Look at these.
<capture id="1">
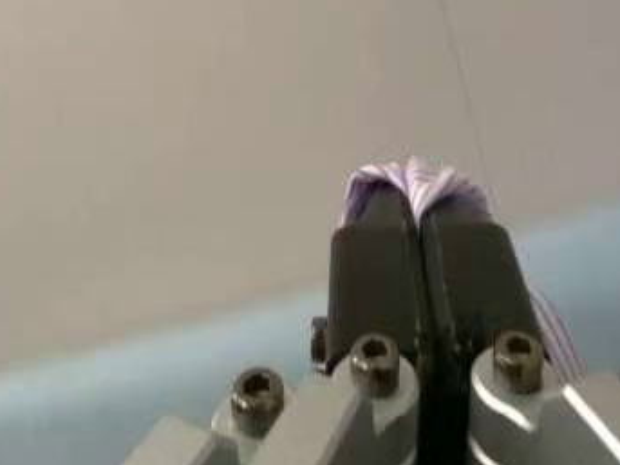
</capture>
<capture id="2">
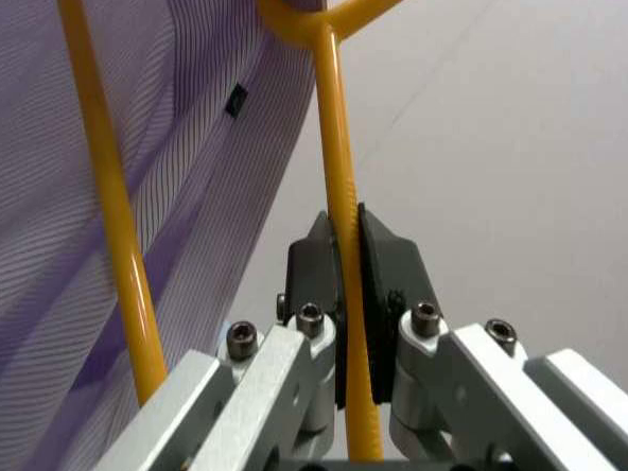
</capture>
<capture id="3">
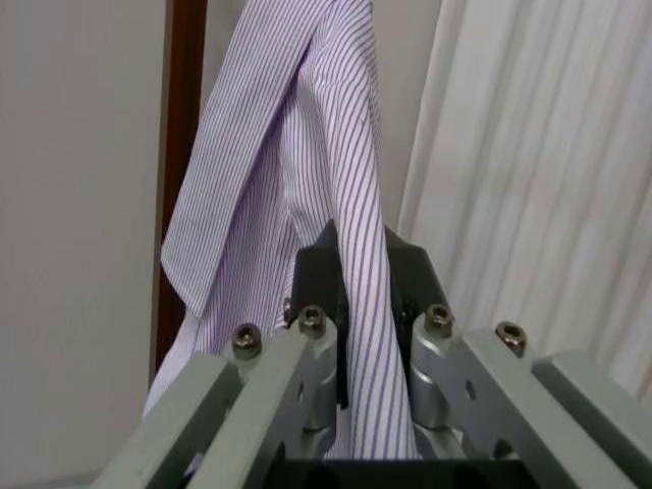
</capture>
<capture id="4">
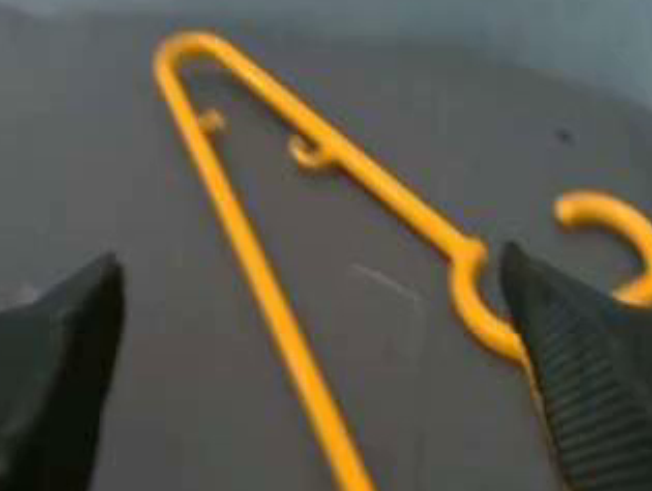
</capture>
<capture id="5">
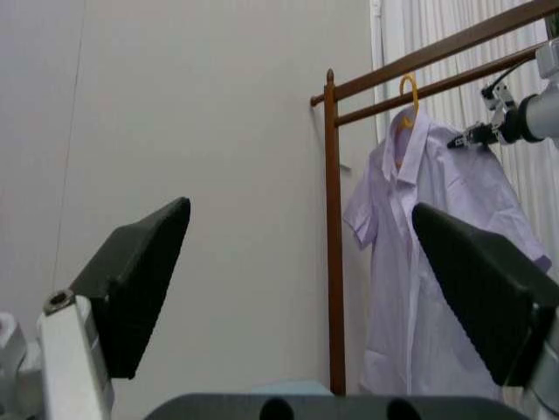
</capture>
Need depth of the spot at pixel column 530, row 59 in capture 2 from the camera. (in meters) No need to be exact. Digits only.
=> 0.82
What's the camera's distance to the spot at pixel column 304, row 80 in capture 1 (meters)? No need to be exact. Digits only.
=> 0.59
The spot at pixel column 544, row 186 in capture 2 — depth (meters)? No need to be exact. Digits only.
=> 0.75
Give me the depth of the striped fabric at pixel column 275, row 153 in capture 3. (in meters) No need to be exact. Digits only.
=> 0.17
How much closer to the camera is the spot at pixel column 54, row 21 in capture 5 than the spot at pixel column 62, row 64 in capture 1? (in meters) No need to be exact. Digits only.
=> 0.24
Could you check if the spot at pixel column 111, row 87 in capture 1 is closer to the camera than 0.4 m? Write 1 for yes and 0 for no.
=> 0
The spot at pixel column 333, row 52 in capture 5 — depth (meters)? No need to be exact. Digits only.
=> 1.17
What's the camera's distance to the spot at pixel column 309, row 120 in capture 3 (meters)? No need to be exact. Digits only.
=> 0.15
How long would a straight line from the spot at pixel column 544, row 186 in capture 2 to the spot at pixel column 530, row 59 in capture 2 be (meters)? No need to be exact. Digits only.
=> 0.24
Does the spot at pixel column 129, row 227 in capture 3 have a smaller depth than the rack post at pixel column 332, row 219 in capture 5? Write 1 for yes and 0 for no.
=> 1
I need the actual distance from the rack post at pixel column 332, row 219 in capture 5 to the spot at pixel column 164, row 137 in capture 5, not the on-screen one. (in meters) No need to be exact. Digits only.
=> 0.58
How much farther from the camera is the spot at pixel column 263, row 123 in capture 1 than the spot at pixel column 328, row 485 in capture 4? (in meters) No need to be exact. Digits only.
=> 0.36
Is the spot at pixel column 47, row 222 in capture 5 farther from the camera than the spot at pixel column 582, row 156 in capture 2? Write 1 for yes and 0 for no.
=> 0
